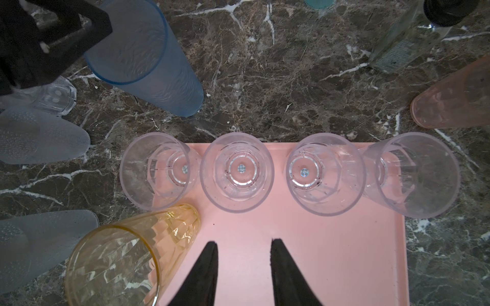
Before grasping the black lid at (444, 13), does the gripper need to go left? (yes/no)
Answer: no
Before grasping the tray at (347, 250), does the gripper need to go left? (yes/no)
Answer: no
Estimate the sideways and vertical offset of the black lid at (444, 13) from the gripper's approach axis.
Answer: Right 21.0 cm; up 12.7 cm.
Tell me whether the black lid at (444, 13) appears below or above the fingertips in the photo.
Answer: Above.
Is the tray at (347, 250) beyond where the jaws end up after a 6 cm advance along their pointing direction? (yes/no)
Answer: yes
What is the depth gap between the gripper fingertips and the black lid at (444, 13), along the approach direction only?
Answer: About 15.5 cm.
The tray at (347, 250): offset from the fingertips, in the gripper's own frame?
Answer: Right 15.9 cm; down 15.5 cm; forward 10.7 cm.
